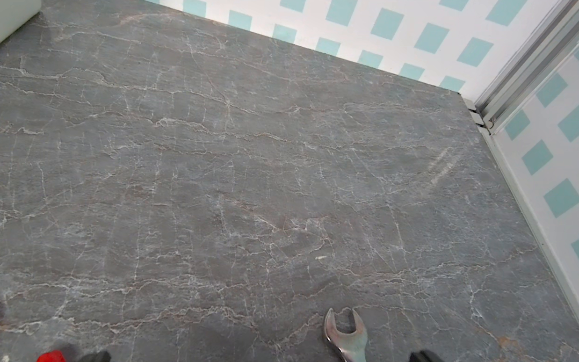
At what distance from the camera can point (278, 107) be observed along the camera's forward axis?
31.5cm

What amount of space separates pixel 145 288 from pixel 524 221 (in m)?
0.330

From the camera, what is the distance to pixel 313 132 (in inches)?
12.05

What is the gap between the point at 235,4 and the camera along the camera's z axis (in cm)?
41.2

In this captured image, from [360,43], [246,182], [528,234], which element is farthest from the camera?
[360,43]

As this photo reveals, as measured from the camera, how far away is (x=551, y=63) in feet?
1.373

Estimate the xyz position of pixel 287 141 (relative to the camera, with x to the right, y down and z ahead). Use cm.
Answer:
(-0.4, -3.3, 28.5)

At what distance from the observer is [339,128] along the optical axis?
0.322 metres

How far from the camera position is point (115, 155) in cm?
21.9

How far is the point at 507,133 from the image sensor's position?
1.498ft

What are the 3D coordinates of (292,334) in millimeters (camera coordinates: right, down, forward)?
(1, 82, 178)

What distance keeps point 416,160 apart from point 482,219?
0.075m

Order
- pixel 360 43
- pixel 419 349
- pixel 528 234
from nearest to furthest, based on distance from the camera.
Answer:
pixel 419 349 → pixel 528 234 → pixel 360 43

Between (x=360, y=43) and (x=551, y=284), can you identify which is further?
(x=360, y=43)

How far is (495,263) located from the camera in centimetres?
26.5

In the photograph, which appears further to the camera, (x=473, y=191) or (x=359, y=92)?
(x=359, y=92)

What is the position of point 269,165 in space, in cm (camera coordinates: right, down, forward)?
(-1.8, -1.1, 25.9)

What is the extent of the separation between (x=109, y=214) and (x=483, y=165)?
35.8 cm

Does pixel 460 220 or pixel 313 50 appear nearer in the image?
pixel 460 220

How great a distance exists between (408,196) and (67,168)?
0.882 feet

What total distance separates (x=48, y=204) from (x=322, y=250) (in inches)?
7.07

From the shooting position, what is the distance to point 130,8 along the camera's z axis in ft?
1.179

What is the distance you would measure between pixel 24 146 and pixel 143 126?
0.266 feet
